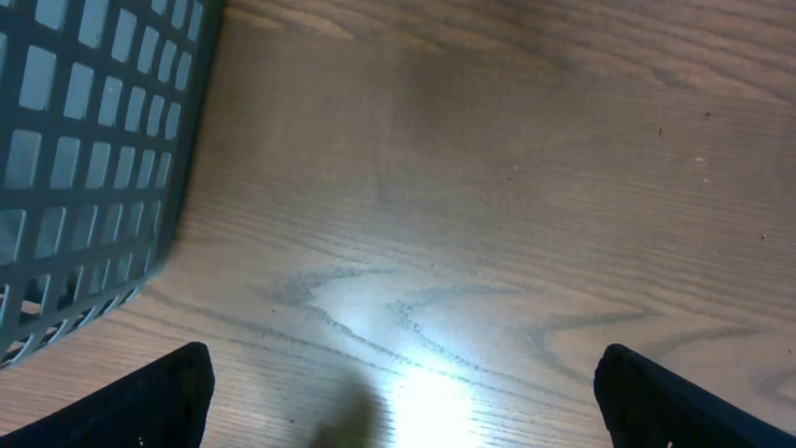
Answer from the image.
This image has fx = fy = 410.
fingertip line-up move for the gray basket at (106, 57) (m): left by 0.15 and up by 0.06
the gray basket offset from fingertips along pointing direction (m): 0.16
